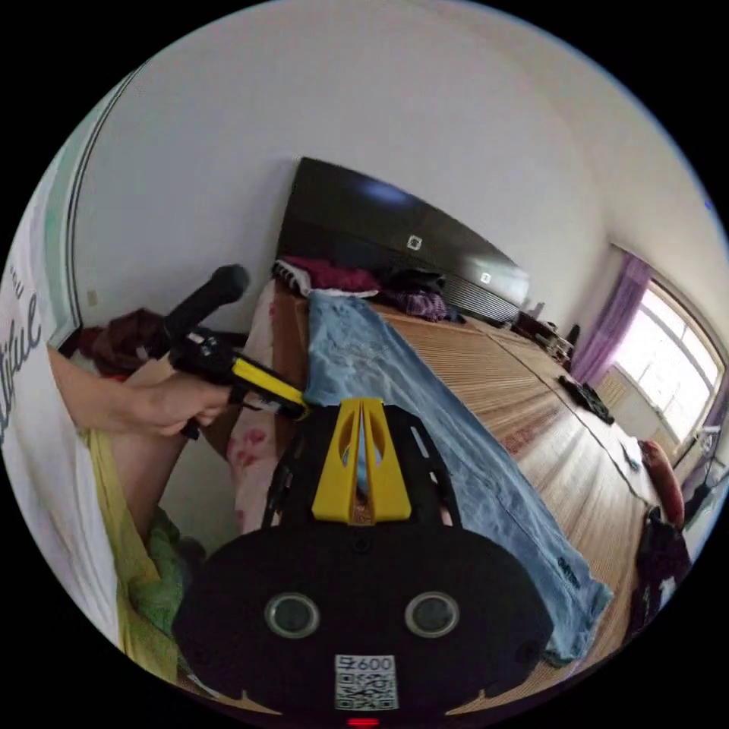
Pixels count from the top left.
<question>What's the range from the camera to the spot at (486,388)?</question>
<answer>55.9 cm</answer>
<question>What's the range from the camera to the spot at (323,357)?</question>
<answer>42.3 cm</answer>
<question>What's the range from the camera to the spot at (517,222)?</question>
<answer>119.0 cm</answer>
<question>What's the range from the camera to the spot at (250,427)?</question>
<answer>31.1 cm</answer>
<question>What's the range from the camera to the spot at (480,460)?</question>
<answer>30.2 cm</answer>
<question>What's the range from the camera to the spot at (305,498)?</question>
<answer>6.2 cm</answer>
